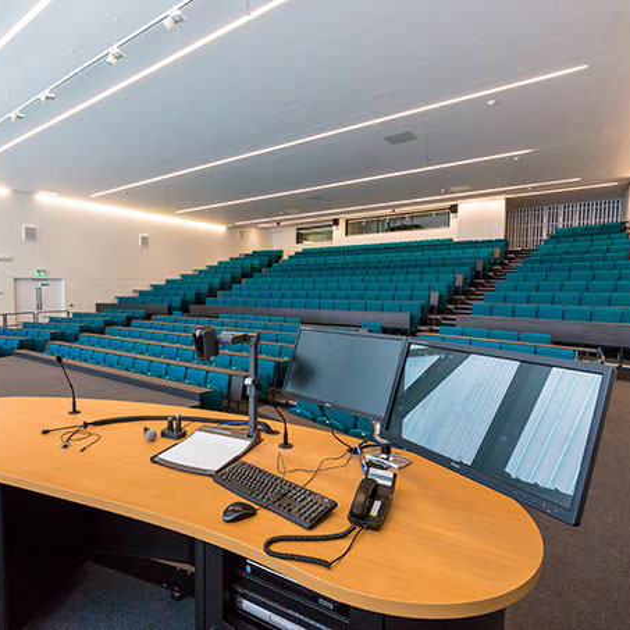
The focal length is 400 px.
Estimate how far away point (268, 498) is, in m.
1.159
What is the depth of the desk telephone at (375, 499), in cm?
106.4
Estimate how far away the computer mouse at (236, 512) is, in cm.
107.1
